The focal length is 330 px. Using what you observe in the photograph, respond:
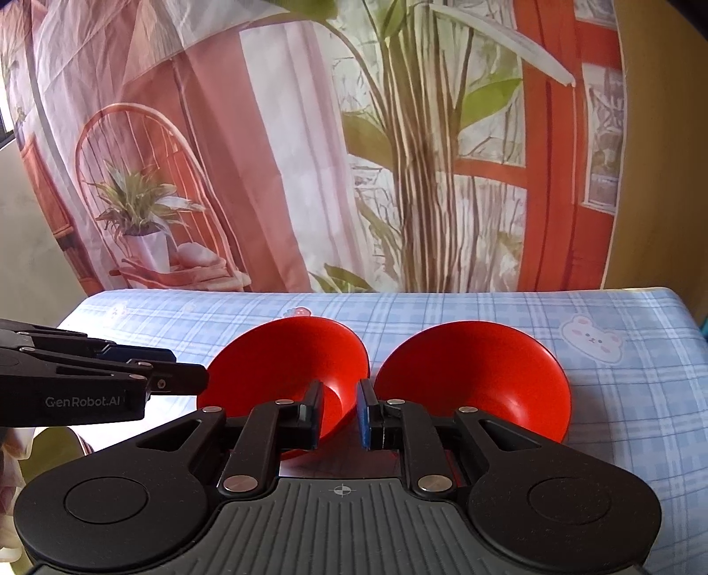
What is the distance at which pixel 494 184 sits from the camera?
301 millimetres

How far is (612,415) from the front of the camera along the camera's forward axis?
177 mm

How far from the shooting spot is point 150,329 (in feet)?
1.303

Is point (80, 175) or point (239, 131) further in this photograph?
point (80, 175)

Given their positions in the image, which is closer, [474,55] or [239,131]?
[474,55]

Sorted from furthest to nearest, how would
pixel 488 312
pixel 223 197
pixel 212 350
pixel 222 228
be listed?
pixel 222 228, pixel 223 197, pixel 212 350, pixel 488 312

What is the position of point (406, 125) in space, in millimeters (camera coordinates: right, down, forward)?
(70, -189, 297)

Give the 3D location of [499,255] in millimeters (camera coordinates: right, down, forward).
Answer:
(186, -62, 348)

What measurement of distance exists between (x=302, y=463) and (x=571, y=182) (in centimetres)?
35.8

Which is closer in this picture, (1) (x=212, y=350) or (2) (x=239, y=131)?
(1) (x=212, y=350)

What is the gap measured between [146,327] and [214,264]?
18.5cm

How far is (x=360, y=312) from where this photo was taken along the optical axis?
34.2 centimetres

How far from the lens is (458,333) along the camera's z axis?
0.730ft

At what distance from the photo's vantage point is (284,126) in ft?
1.133

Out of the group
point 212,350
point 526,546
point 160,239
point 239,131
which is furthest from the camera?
point 160,239

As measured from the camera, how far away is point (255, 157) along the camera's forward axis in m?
0.386

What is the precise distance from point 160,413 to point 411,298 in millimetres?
284

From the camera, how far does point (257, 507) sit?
50 millimetres

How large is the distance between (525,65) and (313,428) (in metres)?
0.340

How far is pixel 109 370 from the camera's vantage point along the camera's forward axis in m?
0.116

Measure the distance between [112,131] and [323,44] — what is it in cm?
40.2

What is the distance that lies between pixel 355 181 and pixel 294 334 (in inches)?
8.10

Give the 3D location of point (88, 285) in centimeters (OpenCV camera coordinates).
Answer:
(-77.6, -7.7, 81.4)
